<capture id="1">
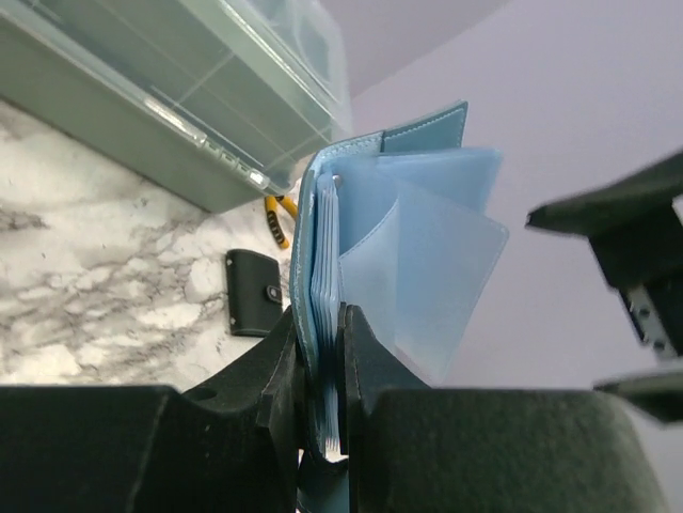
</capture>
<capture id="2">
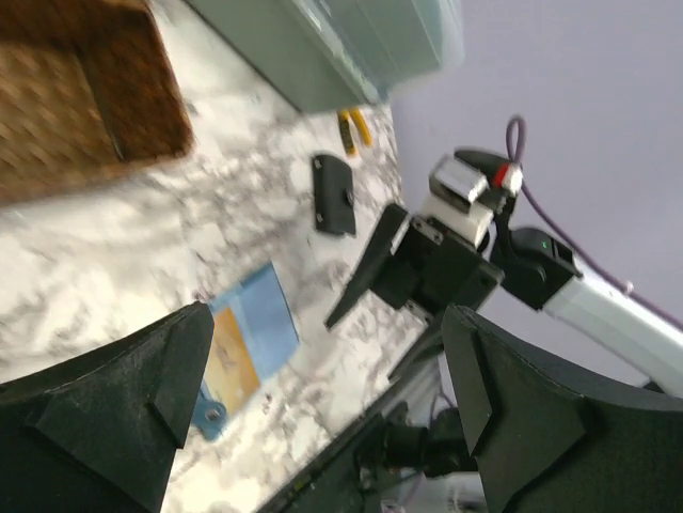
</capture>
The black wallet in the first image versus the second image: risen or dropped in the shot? dropped
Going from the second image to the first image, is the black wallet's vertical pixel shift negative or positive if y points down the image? positive
